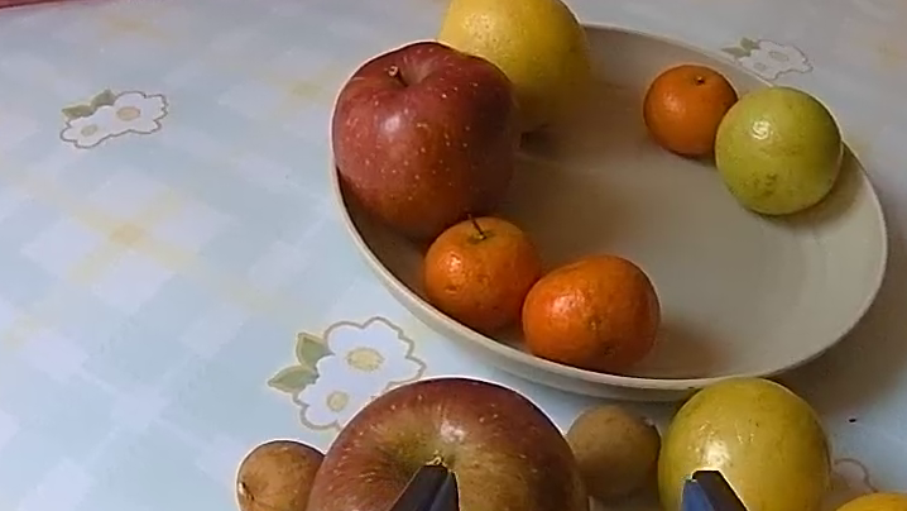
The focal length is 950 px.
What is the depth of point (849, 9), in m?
0.526
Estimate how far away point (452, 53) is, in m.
0.297
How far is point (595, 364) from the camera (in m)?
0.264
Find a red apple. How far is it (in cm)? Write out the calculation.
Position in the image: (425, 127)
Opposite edges: (339, 177), (514, 97)
Apparent size = √((514 − 339)² + (177 − 97)²) = 192 px
Physical size ≈ 5.9 cm
Depth = focal length × physical size ÷ apparent size = 950 × 5.9 ÷ 192 = 29.2 cm
